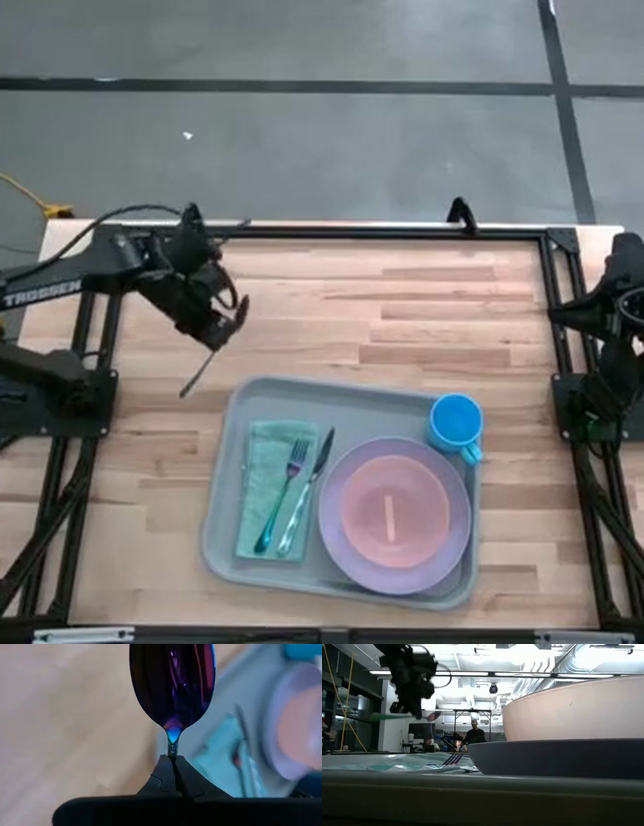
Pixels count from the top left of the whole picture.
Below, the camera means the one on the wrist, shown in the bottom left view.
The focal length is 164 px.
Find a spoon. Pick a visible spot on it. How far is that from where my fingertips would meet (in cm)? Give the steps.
Where the fingertips would meet: pixel (177, 764), depth ~ 11.0 cm
Spoon: pixel (172, 681), depth ~ 9.5 cm
Ahead = object depth - fingertip depth = 9.5 - 11.0 = -1.5 cm
Right of the fingertips ~ -0.4 cm
Down from the fingertips ~ -5.1 cm
Straight-line distance = sqrt(ahead**2 + right**2 + down**2) = sqrt((-1.5)**2 + (-0.4)**2 + (-5.1)**2) = 5.3 cm
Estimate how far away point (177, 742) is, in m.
0.107
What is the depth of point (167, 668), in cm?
9.2
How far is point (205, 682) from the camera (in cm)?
9.6
